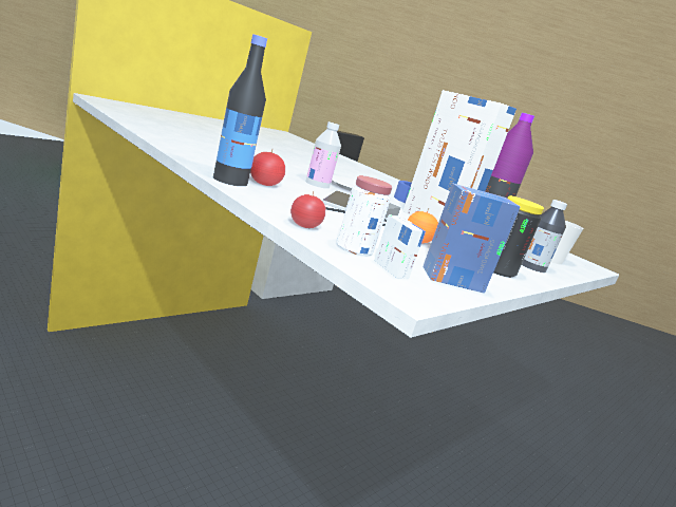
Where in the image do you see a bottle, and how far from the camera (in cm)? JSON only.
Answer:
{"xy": [546, 238], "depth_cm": 102.8}

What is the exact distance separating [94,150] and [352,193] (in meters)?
1.291

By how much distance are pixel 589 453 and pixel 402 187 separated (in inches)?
62.29

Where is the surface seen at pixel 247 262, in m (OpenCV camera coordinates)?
(-0.448, 0.045, 2.391)

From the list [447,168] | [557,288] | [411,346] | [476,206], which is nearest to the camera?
[476,206]

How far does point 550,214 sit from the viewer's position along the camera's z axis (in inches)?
40.44

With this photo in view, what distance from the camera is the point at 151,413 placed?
5.306ft

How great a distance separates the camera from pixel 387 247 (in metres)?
0.787

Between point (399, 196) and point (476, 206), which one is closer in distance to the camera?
point (476, 206)

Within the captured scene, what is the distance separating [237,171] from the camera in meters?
1.017

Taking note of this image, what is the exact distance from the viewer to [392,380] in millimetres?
2218

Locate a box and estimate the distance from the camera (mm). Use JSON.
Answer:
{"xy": [458, 150], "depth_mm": 1103}

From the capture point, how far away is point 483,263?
0.793m

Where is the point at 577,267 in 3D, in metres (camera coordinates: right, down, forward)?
(0.595, 0.035, 1.200)

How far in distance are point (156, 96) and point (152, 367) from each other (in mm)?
1013

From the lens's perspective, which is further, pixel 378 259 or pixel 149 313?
pixel 149 313

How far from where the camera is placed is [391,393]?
2119 millimetres

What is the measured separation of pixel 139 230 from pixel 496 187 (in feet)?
4.662

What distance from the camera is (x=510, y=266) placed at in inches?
36.56
